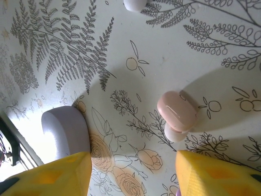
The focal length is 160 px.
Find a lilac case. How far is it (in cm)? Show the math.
Pixel: (67, 130)
Opposite edges: (44, 136), (87, 126)
Size in the image = sqrt((87 - 44)**2 + (136 - 126)**2) = 44 px
True size ~ 3.8 cm
Distance = focal length * true size / size in the image = 160 * 3.8 / 44 = 13.8 cm
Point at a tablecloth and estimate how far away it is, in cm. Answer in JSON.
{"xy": [122, 49], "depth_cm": 10.0}
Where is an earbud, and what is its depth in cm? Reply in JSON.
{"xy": [178, 111], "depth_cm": 8.0}
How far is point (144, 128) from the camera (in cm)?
10.6
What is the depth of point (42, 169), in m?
0.07
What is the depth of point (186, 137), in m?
0.09
